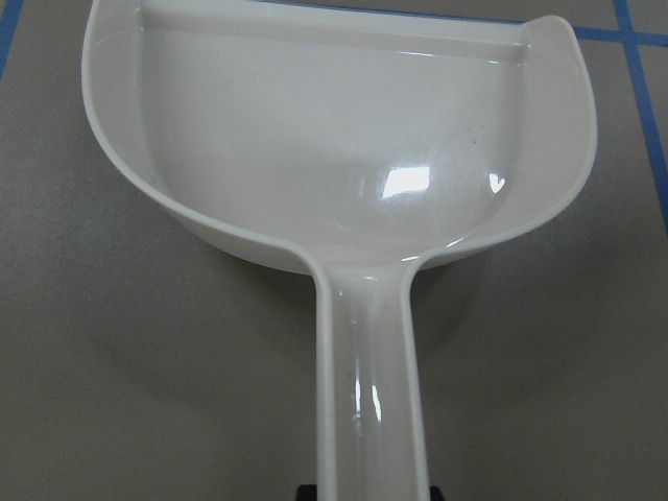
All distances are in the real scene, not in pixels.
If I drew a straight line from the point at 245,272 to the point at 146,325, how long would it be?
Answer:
54 millimetres
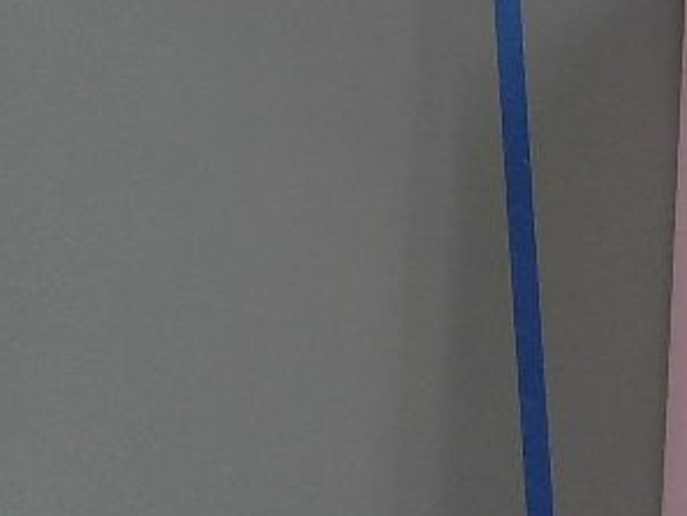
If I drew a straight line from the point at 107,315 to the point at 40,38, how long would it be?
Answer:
110 millimetres
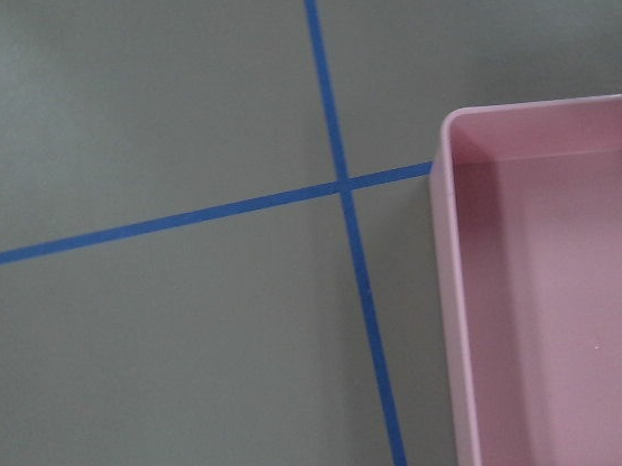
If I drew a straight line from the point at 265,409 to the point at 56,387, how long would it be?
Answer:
171 millimetres
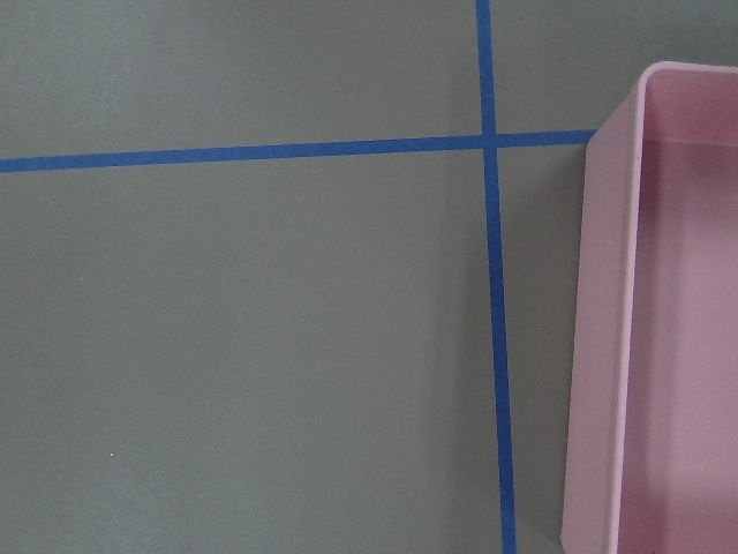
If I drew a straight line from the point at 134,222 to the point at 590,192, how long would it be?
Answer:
330 millimetres
